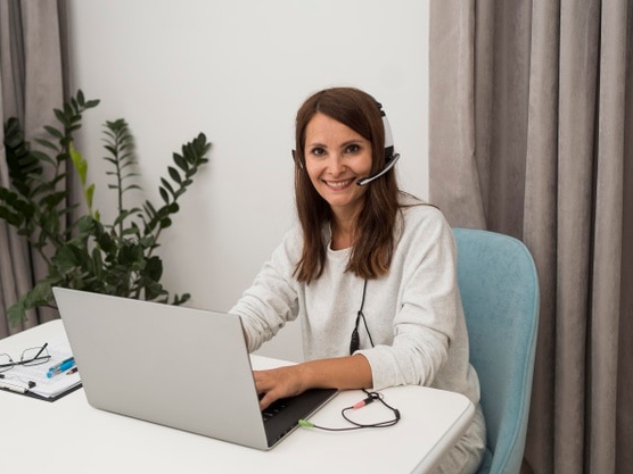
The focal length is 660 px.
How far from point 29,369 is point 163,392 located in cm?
45

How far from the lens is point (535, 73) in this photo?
170 centimetres

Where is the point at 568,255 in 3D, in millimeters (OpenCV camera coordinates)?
(654, 47, 1702)

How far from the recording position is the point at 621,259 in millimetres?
1696

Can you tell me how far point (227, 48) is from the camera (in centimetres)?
251

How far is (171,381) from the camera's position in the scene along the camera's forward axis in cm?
105

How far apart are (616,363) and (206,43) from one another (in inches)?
72.3

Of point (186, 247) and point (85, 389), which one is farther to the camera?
point (186, 247)

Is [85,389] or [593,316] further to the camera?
[593,316]

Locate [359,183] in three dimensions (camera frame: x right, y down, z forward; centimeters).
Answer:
(9, -12, 144)

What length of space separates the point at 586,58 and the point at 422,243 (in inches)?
27.2

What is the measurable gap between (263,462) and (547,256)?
1088 mm

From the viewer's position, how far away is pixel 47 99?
9.55 ft

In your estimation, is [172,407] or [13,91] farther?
[13,91]

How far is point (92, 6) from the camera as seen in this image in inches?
114

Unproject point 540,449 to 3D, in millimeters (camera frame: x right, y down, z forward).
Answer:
(640, 609, 1876)

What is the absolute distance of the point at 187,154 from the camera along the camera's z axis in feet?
8.56

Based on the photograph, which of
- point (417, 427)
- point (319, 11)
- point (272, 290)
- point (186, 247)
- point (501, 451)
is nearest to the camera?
point (417, 427)

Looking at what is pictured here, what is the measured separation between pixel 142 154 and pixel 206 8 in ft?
2.31

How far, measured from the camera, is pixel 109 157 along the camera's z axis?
2979 mm

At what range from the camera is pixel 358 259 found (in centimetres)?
146

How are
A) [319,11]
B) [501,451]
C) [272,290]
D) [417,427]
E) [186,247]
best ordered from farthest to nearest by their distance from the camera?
[186,247] → [319,11] → [272,290] → [501,451] → [417,427]

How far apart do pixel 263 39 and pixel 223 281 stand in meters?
0.99
